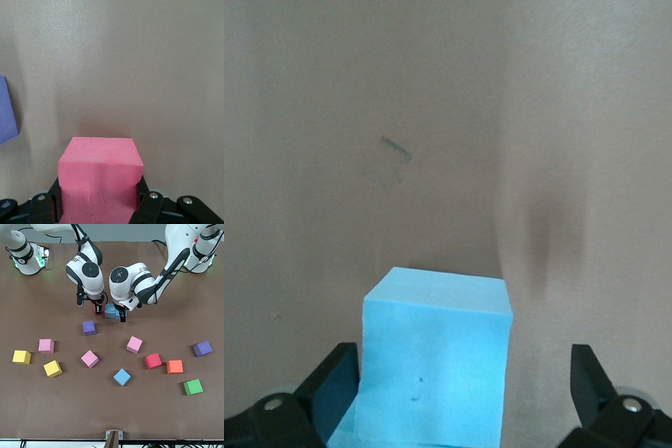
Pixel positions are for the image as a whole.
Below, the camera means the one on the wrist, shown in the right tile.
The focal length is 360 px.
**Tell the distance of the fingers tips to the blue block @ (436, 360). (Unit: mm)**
28 mm

